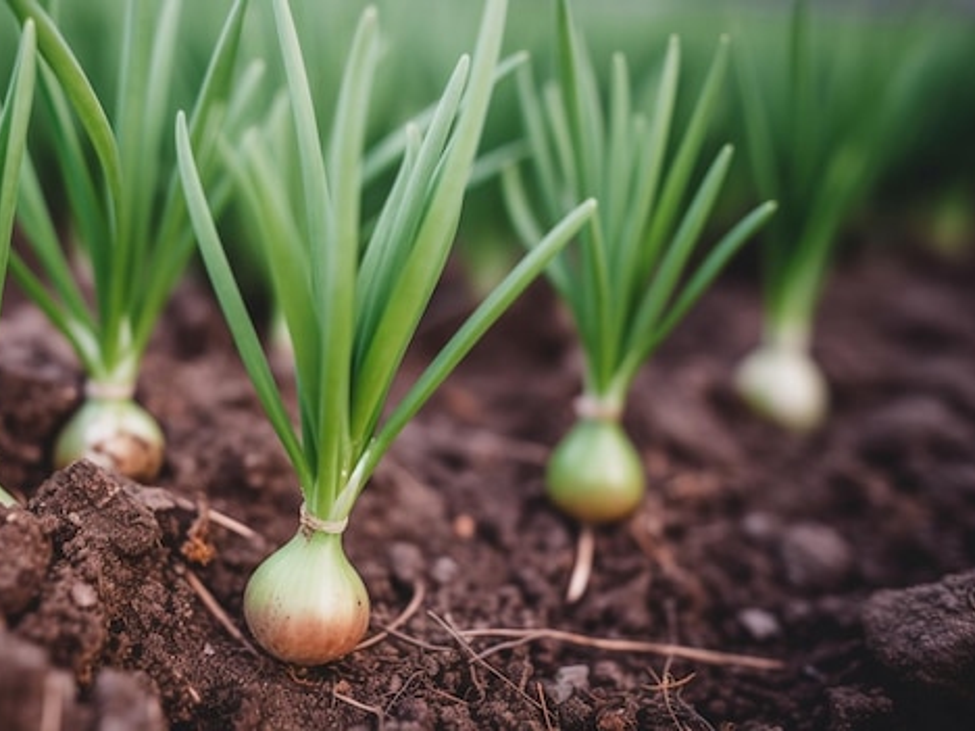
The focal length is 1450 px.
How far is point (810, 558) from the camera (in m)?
0.579
